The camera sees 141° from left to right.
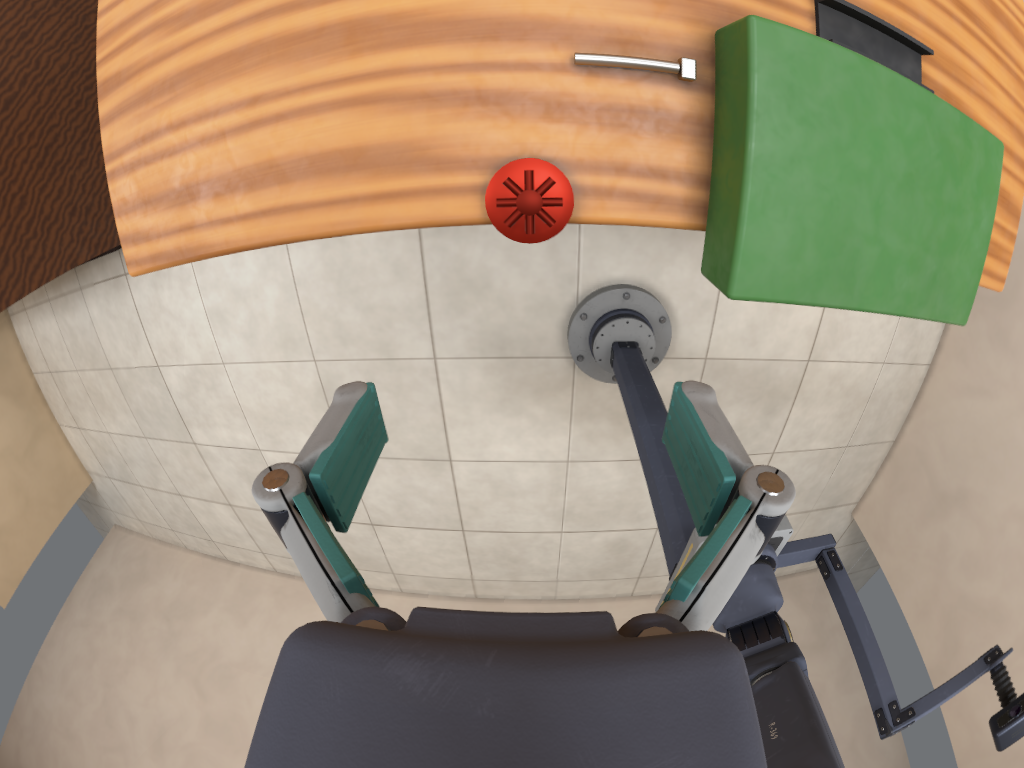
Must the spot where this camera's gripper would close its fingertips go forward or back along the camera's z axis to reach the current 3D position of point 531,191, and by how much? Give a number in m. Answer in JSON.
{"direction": "forward", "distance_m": 0.265}

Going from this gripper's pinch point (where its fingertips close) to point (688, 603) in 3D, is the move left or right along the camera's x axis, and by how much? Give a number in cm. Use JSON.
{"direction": "right", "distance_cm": 3.1}

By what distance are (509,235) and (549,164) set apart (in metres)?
0.090

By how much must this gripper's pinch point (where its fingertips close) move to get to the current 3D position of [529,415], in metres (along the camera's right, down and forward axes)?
(0.064, 0.113, 1.476)

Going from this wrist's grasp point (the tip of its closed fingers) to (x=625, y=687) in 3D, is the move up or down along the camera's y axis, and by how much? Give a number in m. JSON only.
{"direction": "down", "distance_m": 0.030}

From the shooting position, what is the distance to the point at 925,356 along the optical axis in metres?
1.347

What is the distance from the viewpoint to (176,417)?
1.742 meters

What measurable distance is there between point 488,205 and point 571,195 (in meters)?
0.090

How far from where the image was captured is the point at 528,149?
1.303 feet

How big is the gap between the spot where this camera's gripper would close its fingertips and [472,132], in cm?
37.8

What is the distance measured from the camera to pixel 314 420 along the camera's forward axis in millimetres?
1682

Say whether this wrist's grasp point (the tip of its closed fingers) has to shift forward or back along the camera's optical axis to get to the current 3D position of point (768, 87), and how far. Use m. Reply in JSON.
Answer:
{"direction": "forward", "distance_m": 0.128}

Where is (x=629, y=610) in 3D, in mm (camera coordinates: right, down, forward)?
(740, 1427, 2294)

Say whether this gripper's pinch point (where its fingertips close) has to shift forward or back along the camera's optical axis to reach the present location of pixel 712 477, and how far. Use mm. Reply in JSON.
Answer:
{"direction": "back", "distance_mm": 41}

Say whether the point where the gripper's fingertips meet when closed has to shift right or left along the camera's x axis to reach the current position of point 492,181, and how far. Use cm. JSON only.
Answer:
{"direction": "left", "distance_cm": 2.4}

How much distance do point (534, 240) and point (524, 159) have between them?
0.091m

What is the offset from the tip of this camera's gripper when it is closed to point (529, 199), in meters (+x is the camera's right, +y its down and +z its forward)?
(0.014, -0.200, 0.268)

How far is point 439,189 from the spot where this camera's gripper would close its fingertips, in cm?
37.5

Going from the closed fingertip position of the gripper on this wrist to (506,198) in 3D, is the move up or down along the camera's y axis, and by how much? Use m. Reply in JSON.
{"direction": "up", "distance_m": 0.204}

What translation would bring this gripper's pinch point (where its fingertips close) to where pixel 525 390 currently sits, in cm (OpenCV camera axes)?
(4.6, 1.5, 141.4)
